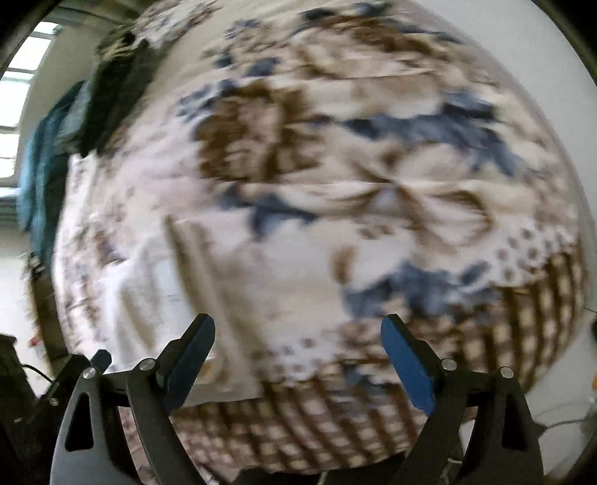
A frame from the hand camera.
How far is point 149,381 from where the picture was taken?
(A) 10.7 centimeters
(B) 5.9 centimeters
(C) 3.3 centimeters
(B)
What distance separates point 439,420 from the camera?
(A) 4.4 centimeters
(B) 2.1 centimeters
(A)
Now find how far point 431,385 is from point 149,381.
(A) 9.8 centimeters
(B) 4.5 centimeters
(A)
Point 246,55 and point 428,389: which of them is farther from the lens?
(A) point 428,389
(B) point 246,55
(B)
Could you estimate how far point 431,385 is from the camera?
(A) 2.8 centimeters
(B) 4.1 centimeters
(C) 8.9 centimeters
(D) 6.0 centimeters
(D)
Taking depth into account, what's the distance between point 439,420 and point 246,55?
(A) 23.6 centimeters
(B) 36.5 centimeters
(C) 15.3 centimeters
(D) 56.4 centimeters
(B)
